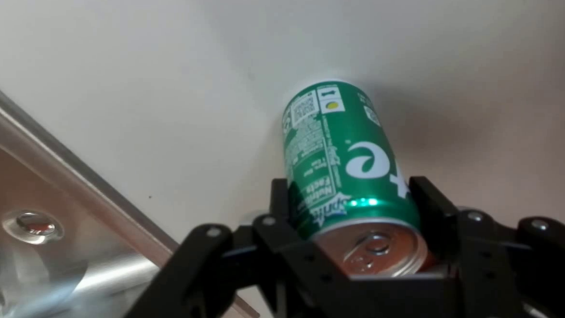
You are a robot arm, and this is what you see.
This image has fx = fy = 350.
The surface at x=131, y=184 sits 23 cm from the camera.
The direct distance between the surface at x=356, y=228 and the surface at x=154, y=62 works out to 13 cm.
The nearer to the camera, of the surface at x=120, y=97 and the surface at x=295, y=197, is the surface at x=295, y=197.
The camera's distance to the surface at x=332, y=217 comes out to 13 cm.
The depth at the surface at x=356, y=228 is 13 cm.
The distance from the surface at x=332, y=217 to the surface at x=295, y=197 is 2 cm.
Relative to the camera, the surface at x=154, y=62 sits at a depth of 18 cm.
